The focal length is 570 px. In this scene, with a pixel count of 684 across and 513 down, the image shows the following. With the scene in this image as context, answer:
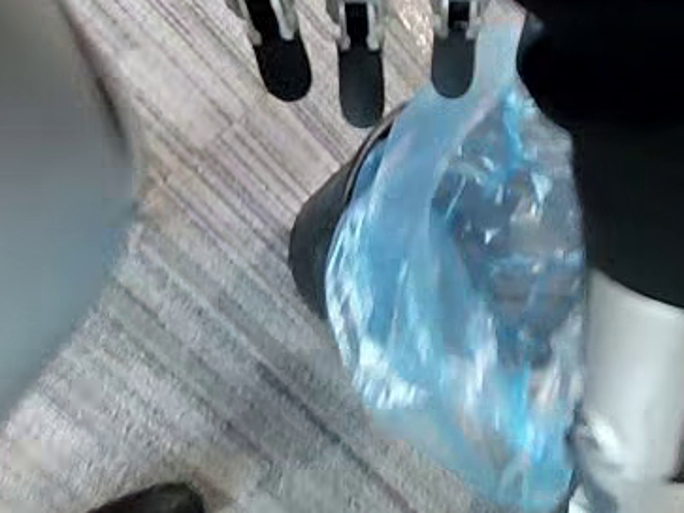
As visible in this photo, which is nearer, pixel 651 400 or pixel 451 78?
pixel 651 400

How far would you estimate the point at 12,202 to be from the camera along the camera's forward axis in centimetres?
13.0

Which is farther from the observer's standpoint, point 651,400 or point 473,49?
point 473,49

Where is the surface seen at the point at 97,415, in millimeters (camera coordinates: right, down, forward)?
(-214, 140, 556)

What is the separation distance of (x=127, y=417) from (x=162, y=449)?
0.044 metres

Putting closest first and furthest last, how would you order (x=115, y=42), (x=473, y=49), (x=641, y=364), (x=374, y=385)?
(x=641, y=364) → (x=473, y=49) → (x=374, y=385) → (x=115, y=42)

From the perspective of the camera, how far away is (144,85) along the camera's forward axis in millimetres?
562

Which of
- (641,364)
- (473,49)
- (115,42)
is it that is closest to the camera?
(641,364)

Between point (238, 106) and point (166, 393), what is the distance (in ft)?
0.934

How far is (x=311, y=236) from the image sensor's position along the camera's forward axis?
54.5cm

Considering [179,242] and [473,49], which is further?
[179,242]

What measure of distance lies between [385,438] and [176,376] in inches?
8.84

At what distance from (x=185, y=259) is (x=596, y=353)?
0.532 meters

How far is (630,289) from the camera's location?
0.199 ft

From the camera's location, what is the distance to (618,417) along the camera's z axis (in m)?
0.073

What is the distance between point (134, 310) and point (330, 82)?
0.302 meters

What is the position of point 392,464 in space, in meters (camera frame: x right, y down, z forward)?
(0.057, 0.221, 0.626)

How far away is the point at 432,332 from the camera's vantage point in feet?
0.979

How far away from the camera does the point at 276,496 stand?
595 mm

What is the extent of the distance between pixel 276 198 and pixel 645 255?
21.72 inches

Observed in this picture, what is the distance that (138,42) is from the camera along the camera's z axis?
56.2cm

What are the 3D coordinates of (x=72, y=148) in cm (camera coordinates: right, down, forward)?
(-6.3, -2.6, 14.3)

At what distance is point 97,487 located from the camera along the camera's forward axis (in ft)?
1.828
